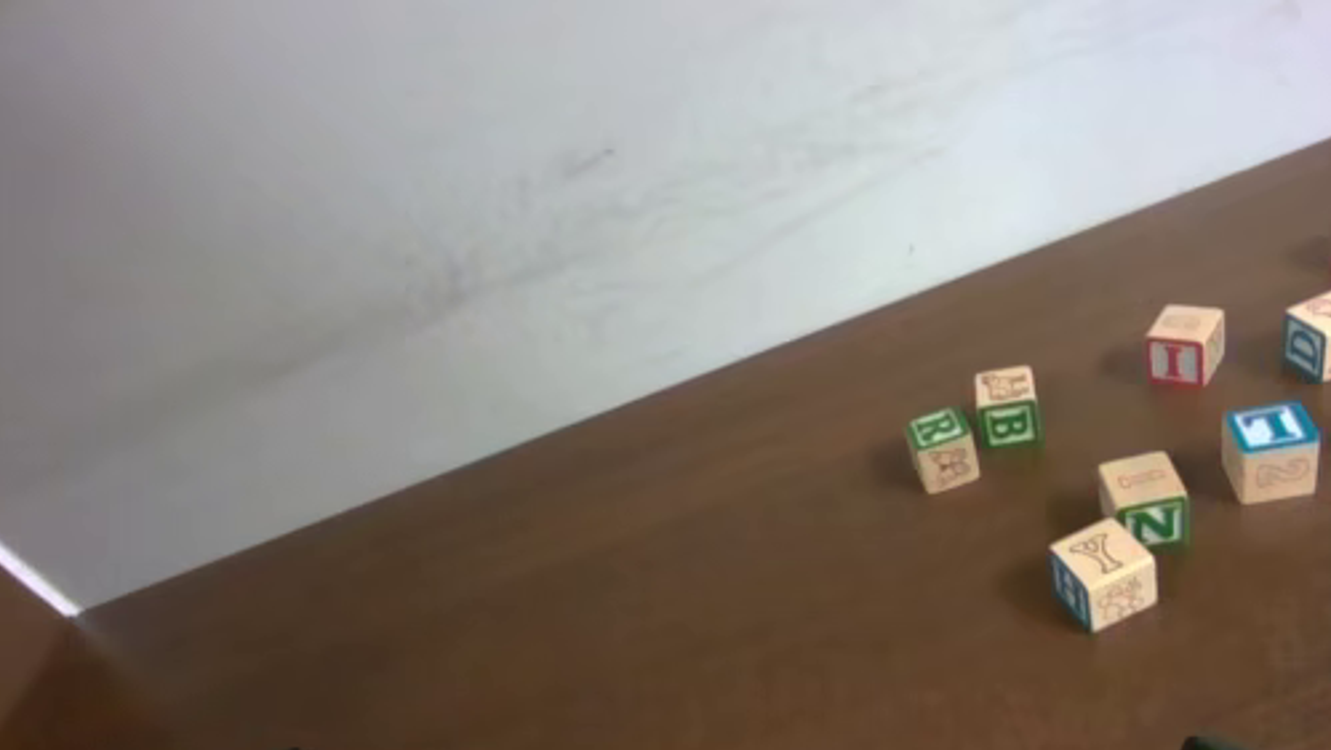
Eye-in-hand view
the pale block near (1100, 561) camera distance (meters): 0.354
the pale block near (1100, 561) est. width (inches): 1.7
